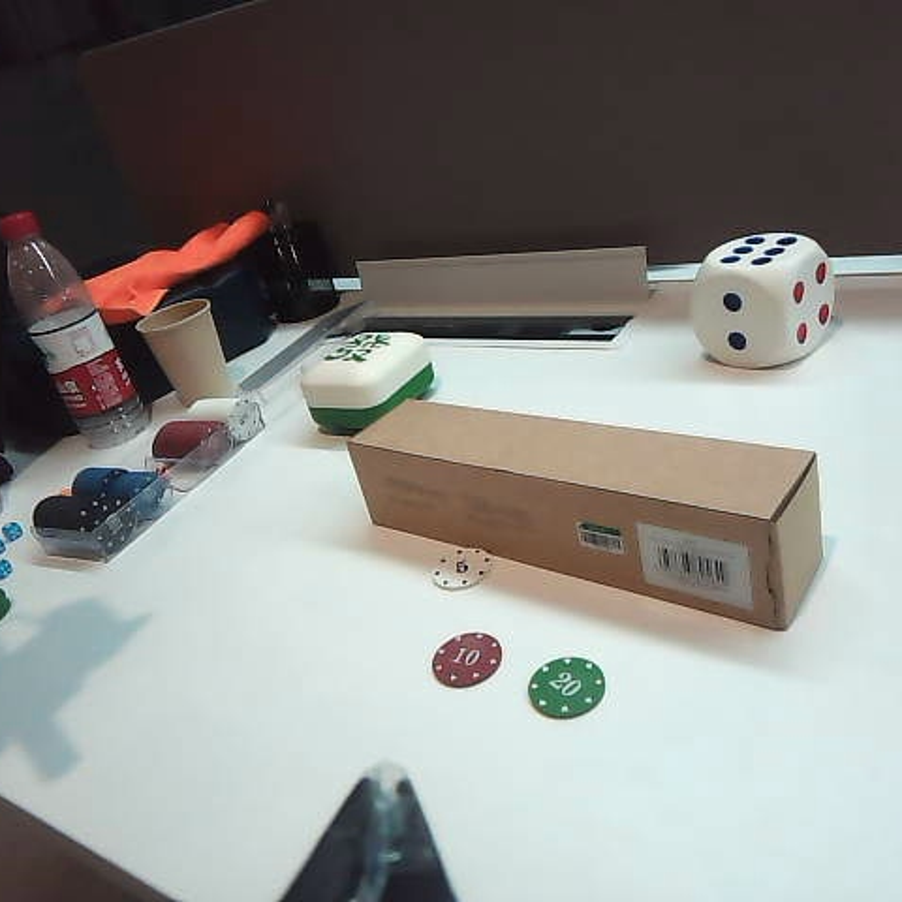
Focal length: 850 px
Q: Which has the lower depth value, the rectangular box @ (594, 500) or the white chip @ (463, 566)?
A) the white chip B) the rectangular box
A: B
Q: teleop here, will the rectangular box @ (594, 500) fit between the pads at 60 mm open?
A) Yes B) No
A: B
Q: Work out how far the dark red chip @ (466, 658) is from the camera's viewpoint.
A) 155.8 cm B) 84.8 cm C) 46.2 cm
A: C
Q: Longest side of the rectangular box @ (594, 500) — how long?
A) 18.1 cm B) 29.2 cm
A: B
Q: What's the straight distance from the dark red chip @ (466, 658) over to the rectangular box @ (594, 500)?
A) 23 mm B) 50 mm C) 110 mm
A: C
